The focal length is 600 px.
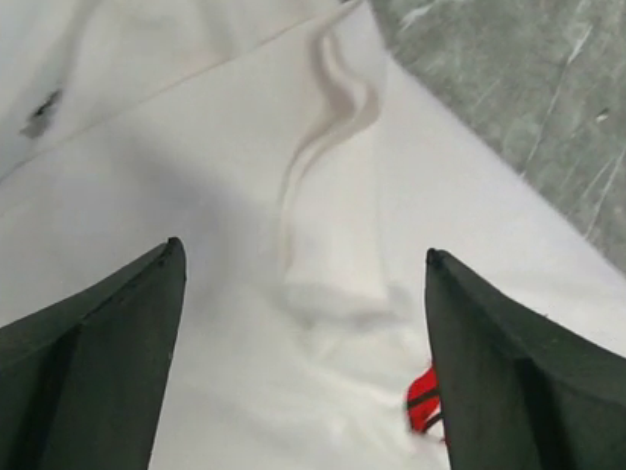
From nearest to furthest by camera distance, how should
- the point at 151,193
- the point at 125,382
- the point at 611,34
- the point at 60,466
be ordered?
the point at 60,466 < the point at 125,382 < the point at 151,193 < the point at 611,34

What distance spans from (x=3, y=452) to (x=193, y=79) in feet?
0.675

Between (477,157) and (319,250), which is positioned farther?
(477,157)

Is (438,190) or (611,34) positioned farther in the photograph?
(611,34)

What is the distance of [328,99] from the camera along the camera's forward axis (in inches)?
11.63

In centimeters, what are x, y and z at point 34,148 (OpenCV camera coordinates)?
(-10.9, -3.4, 23.3)

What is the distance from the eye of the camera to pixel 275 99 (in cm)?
28.0

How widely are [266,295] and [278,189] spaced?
54mm

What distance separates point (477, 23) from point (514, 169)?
0.101 meters

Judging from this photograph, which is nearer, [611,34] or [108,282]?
[108,282]

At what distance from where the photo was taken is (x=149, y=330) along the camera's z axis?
5.09 inches

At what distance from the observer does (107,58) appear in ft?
0.776

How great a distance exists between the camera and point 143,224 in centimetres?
26.2

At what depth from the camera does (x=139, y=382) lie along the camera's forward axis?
0.406ft

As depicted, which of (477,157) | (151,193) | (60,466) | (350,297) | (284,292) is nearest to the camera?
(60,466)

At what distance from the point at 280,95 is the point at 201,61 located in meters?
0.042

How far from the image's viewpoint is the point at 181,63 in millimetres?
253

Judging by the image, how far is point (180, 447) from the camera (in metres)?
0.296

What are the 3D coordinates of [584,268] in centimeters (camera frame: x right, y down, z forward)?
(21.0, 2.6, 45.6)

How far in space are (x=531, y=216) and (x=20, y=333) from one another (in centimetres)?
37.0

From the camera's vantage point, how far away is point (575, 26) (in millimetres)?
376

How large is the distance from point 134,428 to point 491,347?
7.2 cm

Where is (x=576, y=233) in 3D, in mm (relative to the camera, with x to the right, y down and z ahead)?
(197, -1, 438)
